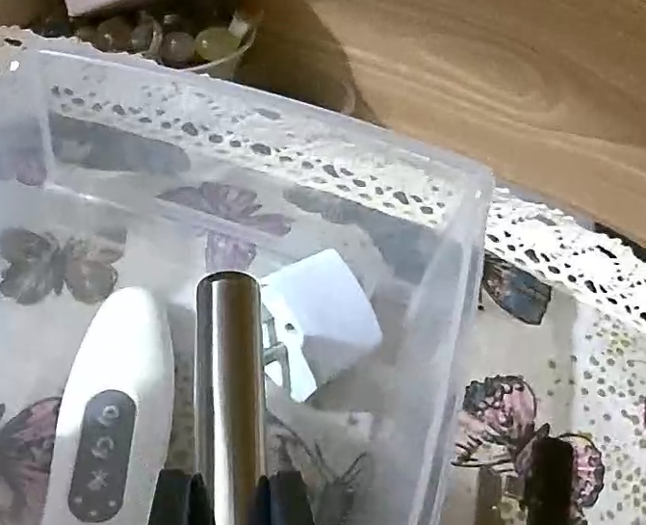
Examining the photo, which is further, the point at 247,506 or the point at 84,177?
the point at 84,177

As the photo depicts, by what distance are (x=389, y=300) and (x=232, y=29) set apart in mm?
152

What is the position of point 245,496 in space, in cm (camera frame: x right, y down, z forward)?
(-1.4, 4.6, 11.0)

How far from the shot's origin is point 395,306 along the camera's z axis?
22.5cm

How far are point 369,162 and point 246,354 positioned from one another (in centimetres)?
8.5

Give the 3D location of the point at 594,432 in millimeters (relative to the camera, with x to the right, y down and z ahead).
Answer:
(110, 62, 211)

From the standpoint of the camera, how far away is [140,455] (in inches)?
5.88

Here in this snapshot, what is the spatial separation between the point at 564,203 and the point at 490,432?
0.583 ft

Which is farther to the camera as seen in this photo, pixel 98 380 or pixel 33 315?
pixel 33 315

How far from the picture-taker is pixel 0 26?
0.799 feet

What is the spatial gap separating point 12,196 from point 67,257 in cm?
3.3

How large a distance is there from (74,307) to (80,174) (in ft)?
0.208

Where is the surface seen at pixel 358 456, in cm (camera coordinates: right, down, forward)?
(1.3, 6.2, 18.5)

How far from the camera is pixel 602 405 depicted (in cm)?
21.9

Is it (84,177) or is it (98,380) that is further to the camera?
(84,177)

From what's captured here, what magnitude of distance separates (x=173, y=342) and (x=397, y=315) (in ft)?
0.274

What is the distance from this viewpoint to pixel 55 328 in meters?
0.194

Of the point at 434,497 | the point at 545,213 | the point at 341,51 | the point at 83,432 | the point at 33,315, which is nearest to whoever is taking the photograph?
the point at 434,497

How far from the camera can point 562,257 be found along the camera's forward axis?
257mm

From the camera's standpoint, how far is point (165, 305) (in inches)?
8.27

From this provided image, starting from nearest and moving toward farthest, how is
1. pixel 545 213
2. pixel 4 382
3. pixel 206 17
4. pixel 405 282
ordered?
pixel 4 382 < pixel 405 282 < pixel 545 213 < pixel 206 17

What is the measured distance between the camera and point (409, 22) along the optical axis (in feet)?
0.972

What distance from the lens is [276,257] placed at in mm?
234
